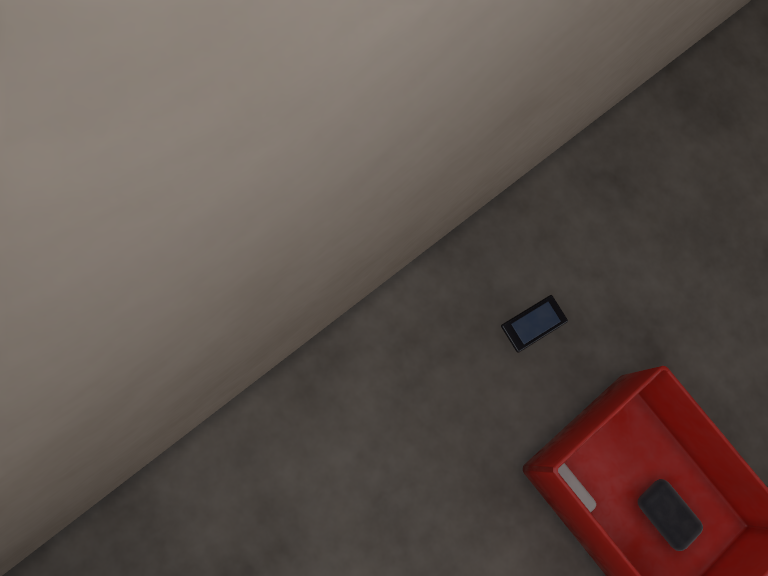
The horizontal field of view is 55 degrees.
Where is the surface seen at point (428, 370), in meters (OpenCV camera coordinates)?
(0.122, 0.226, 2.000)

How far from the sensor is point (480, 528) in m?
1.928

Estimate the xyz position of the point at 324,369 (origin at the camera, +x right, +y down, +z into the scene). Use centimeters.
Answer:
(-15.9, 21.8, 195.2)

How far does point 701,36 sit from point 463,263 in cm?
110.2

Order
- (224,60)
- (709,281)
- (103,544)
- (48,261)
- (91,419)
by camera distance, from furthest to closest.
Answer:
(709,281), (103,544), (91,419), (48,261), (224,60)

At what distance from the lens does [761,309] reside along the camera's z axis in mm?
2217

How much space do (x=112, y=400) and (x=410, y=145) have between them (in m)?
0.457

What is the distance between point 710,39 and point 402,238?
158.4cm

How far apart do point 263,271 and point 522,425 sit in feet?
4.434

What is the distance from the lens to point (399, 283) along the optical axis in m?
2.042

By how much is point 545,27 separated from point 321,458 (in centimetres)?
138.8

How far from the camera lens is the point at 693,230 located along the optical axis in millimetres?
2239

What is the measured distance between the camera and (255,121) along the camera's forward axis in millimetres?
443

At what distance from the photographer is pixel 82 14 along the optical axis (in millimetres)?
256

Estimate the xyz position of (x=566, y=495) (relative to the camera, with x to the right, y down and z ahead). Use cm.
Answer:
(44.8, 51.0, 179.5)

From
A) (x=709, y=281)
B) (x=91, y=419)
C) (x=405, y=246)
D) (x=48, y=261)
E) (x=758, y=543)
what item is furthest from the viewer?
(x=709, y=281)

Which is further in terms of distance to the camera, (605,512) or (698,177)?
(698,177)

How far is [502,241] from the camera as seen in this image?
2123 millimetres

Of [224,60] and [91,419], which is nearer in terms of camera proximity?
[224,60]

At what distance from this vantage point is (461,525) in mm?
1921

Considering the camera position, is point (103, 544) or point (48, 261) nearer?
point (48, 261)

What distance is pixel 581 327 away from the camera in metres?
2.105

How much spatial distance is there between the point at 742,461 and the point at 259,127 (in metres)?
1.801
